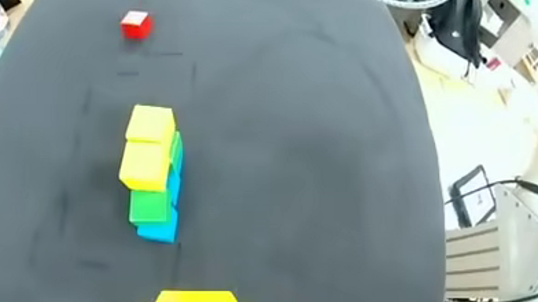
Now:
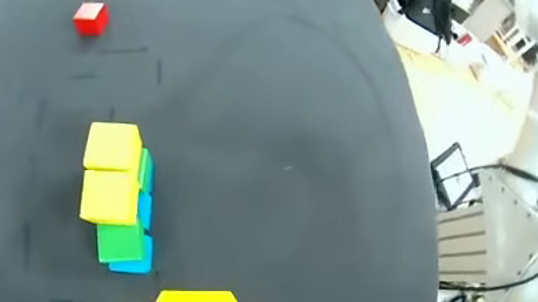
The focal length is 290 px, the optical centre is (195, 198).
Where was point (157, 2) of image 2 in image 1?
[195, 13]
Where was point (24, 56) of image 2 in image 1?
[73, 52]
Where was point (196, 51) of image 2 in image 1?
[228, 58]
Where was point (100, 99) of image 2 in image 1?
[140, 93]
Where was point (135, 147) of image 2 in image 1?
[169, 128]
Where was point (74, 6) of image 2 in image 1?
[121, 12]
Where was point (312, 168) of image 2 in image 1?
[325, 165]
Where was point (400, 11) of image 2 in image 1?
[430, 34]
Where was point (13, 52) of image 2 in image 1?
[63, 48]
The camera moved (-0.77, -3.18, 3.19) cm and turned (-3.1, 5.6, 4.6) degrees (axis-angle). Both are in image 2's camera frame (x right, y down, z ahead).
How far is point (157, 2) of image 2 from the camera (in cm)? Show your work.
In image 1: (195, 13)
Lens distortion: too large to triangulate
Depth ≈ 31.1 cm
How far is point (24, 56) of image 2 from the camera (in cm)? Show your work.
In image 1: (73, 52)
Lens distortion: too large to triangulate
Depth ≈ 29.0 cm
